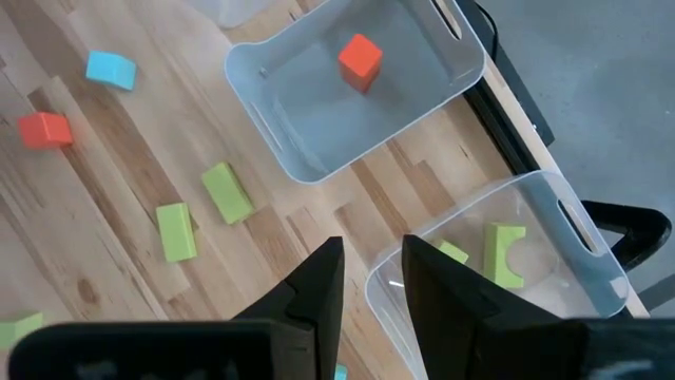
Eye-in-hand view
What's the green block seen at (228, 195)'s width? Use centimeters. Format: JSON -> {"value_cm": 3.4}
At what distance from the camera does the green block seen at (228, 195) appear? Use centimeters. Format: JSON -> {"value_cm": 37.1}
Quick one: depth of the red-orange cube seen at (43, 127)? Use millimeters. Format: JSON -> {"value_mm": 355}
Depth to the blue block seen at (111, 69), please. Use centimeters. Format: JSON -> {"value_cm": 35.6}
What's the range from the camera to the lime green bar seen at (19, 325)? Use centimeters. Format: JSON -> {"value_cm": 38.0}
